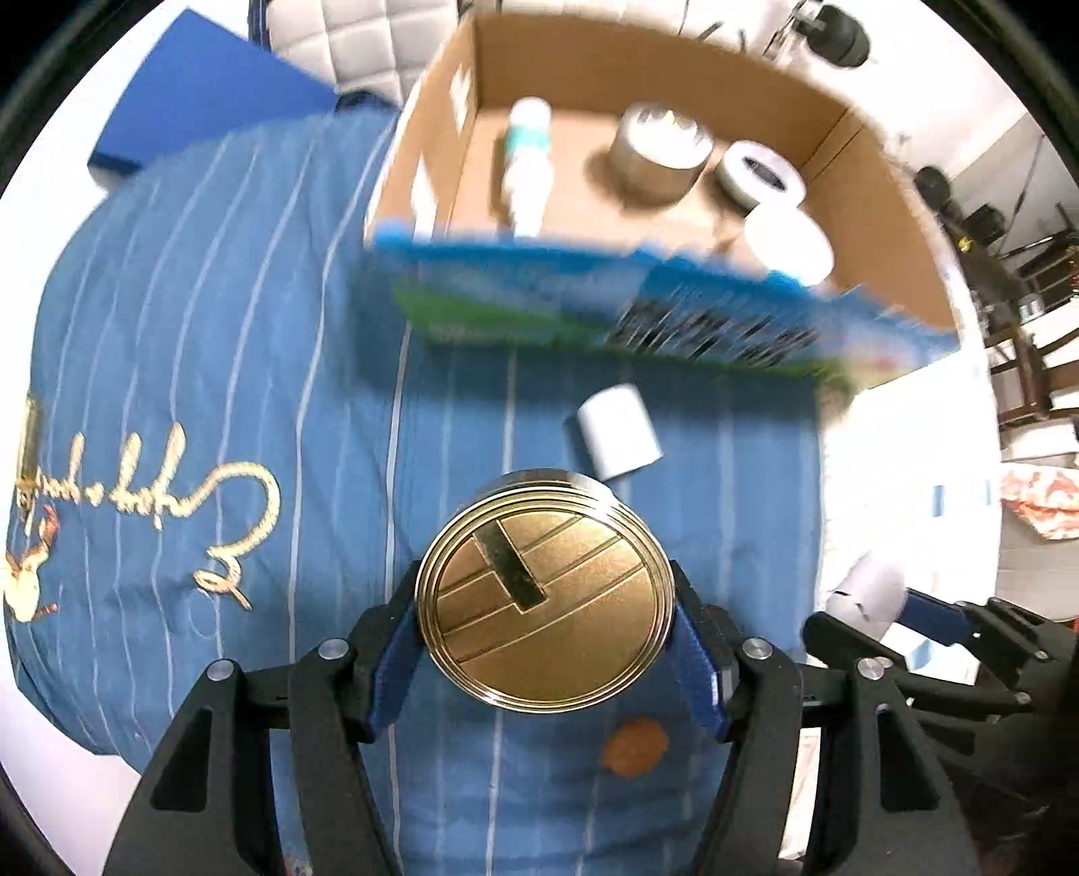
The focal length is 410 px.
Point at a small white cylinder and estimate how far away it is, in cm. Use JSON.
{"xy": [618, 432], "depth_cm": 21.7}
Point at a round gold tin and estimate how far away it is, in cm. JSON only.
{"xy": [543, 593], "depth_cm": 9.4}
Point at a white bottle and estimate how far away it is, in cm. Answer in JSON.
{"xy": [530, 162], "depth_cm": 22.3}
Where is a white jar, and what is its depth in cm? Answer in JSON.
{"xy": [786, 243], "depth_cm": 21.7}
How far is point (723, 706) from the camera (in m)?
0.063
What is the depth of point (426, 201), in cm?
18.3
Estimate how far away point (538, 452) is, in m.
0.230
